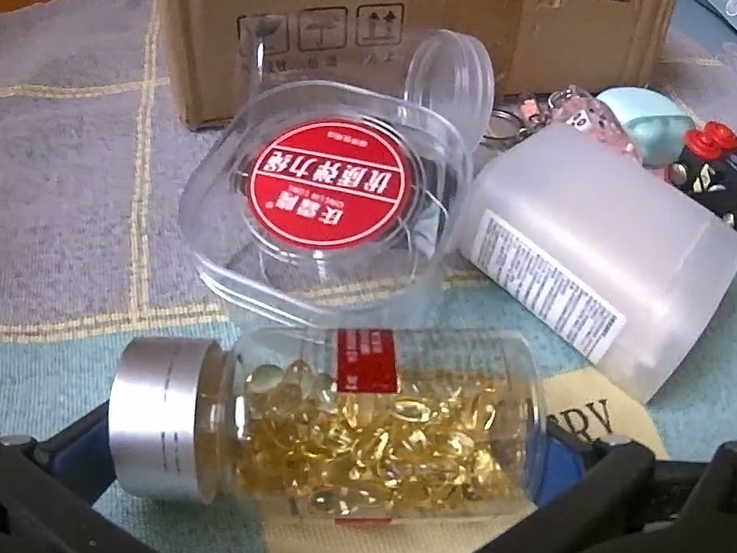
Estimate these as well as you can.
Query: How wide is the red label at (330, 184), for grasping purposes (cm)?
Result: 4.3 cm
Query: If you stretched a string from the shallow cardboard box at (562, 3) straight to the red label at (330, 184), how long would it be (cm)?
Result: 16.4 cm
